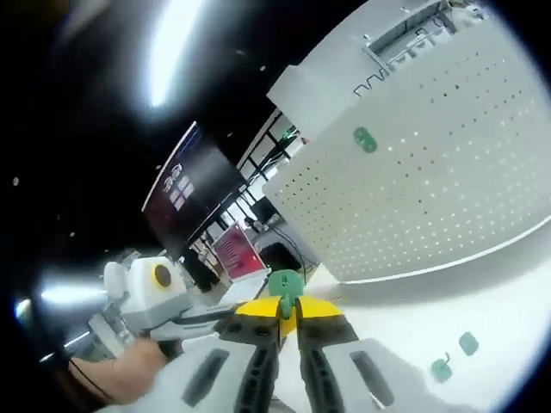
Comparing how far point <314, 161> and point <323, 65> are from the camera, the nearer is point <314, 161>.
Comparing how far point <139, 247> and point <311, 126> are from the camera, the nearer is point <311, 126>.
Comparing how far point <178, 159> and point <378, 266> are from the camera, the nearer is point <378, 266>.
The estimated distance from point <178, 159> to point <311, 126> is 2.47 meters.
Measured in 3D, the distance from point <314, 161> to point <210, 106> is 2.73 meters.
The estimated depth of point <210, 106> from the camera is 2.26 meters.
